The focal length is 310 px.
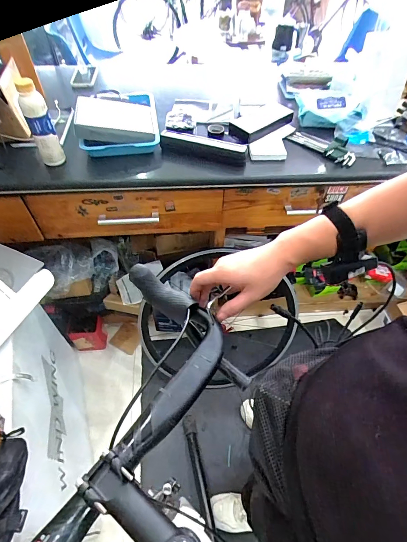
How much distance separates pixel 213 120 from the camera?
104.8cm

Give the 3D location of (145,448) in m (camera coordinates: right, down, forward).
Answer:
(-0.060, 0.186, 0.327)

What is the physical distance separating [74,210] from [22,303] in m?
0.317

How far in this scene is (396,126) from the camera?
1.032 meters

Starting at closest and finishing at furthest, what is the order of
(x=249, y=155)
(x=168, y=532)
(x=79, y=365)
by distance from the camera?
1. (x=168, y=532)
2. (x=249, y=155)
3. (x=79, y=365)

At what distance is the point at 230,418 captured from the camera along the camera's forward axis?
4.111 feet

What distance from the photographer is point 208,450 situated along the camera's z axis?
1.192m

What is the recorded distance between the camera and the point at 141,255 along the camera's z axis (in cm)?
135.2

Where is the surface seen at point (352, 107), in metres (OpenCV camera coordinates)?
(0.482, -0.529, 1.010)

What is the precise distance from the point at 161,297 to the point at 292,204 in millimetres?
686

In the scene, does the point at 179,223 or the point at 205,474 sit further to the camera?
the point at 205,474

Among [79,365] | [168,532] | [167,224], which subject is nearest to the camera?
[168,532]

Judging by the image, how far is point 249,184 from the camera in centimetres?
89.3

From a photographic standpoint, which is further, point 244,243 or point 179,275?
point 244,243

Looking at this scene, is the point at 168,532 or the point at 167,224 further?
the point at 167,224

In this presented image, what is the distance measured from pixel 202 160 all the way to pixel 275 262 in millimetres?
581

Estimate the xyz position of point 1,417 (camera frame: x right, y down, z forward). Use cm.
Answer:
(-42.0, 30.5, 64.8)

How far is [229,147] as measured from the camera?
35.23 inches

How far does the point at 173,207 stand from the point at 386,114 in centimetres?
80.2

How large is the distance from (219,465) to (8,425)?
0.803 metres

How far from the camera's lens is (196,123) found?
3.344ft

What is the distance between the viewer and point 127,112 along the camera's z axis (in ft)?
3.244

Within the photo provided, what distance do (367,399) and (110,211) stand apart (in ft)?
2.855
